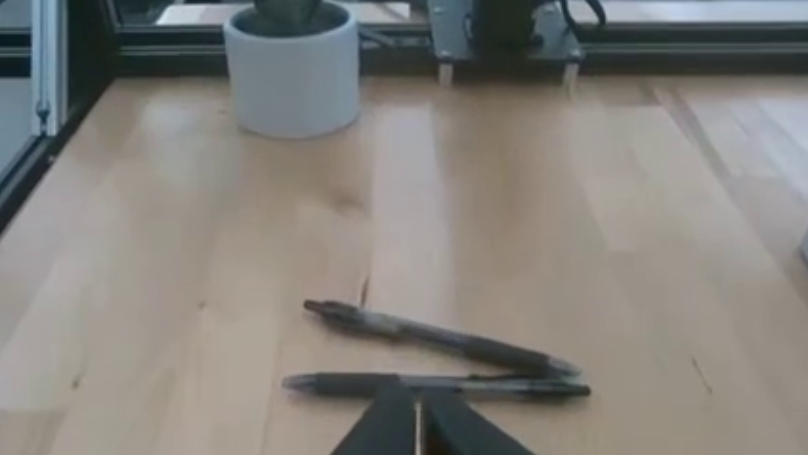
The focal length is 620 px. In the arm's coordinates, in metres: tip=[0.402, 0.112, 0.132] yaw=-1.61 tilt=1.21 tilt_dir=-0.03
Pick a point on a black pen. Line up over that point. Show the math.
Black pen: pixel (339, 314)
Where the gripper would land: below the image
Offset right in the image ≈ -0.027 m
Offset up in the image ≈ 0.177 m
Image right, in the arm's axes = (cos(yaw), sin(yaw)) = (cos(-1.61), sin(-1.61)) = (-0.039, -0.999)
Image up, in the arm's axes = (-sin(yaw), cos(yaw)) = (0.999, -0.039)
Move = offset right * image right + offset up * image up = -0.027 * (-0.039, -0.999) + 0.177 * (0.999, -0.039) = (0.178, 0.020) m
New position = tip + move = (0.402, 0.112) + (0.178, 0.020) = (0.580, 0.132) m
Length of the move = sqrt(0.178^2 + 0.020^2) = 0.179 m
Already lined up (within 0.02 m)? 0.179 >= 0.02, so no
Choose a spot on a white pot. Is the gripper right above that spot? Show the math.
White pot: pixel (293, 73)
Where the gripper would land: below the image
Offset right in the image ≈ -0.062 m
Offset up in the image ≈ 0.383 m
Image right, in the arm's axes = (cos(yaw), sin(yaw)) = (cos(-1.61), sin(-1.61)) = (-0.039, -0.999)
Image up, in the arm's axes = (-sin(yaw), cos(yaw)) = (0.999, -0.039)
Move = offset right * image right + offset up * image up = -0.062 * (-0.039, -0.999) + 0.383 * (0.999, -0.039) = (0.385, 0.047) m
New position = tip + move = (0.402, 0.112) + (0.385, 0.047) = (0.787, 0.159) m
Length of the move = sqrt(0.385^2 + 0.047^2) = 0.388 m
Lined up (within 0.02 m)? 0.388 >= 0.02, so no
